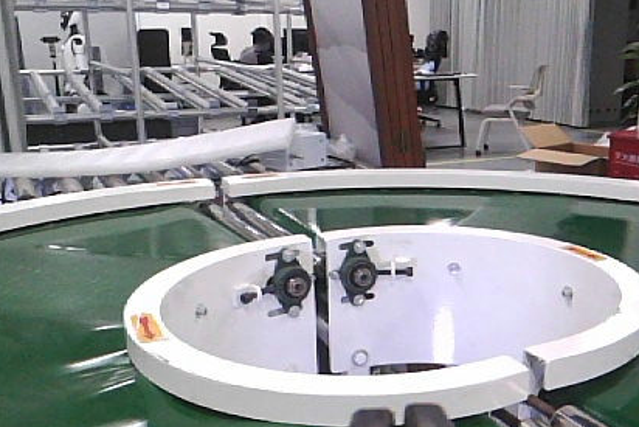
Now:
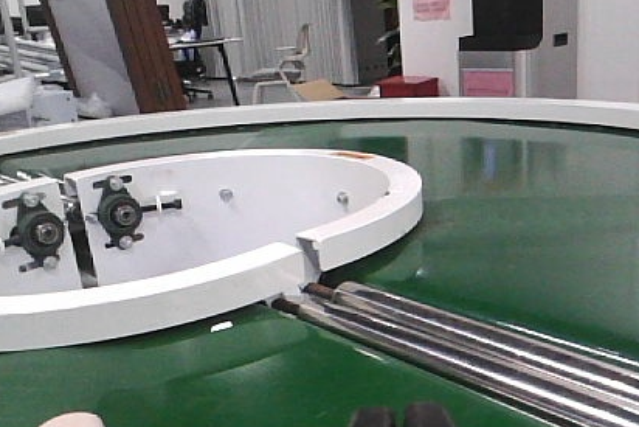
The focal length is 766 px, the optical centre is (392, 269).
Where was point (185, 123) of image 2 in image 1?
[421, 181]
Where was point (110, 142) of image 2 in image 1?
[354, 191]
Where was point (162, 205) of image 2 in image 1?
[395, 271]
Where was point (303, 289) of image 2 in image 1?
[523, 401]
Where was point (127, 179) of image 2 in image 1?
[369, 244]
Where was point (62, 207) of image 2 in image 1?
[311, 261]
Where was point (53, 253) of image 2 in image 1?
[298, 304]
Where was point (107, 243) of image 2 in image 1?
[343, 297]
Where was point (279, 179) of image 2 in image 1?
[507, 262]
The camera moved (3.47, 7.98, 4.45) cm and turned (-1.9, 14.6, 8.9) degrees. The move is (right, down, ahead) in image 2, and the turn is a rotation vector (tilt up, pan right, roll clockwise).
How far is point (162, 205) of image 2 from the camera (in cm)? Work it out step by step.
Match in image 1: (395, 271)
Lens distortion: small
Without the rotation = (395, 271) rotated by (1.9, -14.6, -8.9) degrees = (195, 260)
Disparity in y = 260 - 205 = 55 px
Pixels from centre = 260 - 269 = -9 px
Depth = (focal length * move down - pixels from centre * move ahead) / disparity = (766 * 7.98 - (-9) * 4.45) / 55 = (6112.68 - (-40.05)) / 55 = 6152.73 / 55 = 111.9 cm
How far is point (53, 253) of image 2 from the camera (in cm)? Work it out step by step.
Match in image 1: (298, 304)
Lens distortion: small
Without the rotation = (298, 304) rotated by (1.9, -14.6, -8.9) degrees = (95, 311)
Disparity in y = 311 - 253 = 58 px
Pixels from centre = 311 - 269 = 42 px
Depth = (focal length * move down - pixels from centre * move ahead) / disparity = (766 * 7.98 - 42 * 4.45) / 58 = (6112.68 - 186.9) / 58 = 5925.78 / 58 = 102.2 cm
